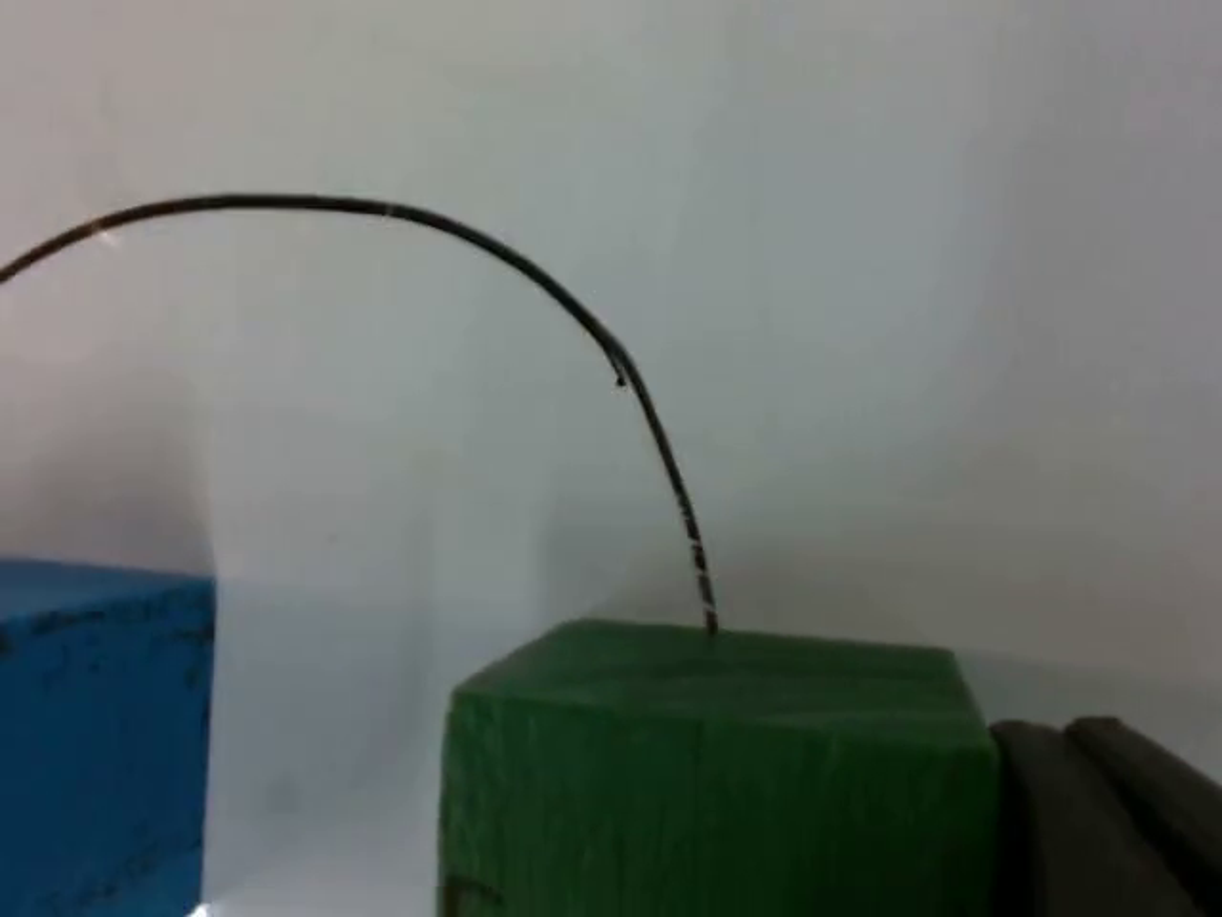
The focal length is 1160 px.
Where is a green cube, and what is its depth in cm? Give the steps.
Pixel: (642, 772)
Endpoints: (443, 768), (997, 768)
Span in the image = 997 - 443 = 554 px
Actual span ≈ 5.2 cm
Distance from the camera = focal length * actual span / span in the image = 1160 * 5.2 / 554 = 10.9 cm
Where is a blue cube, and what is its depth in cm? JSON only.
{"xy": [104, 648], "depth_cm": 14.5}
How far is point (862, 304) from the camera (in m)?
0.153
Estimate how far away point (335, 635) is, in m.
0.169
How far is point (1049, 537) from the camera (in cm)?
14.8
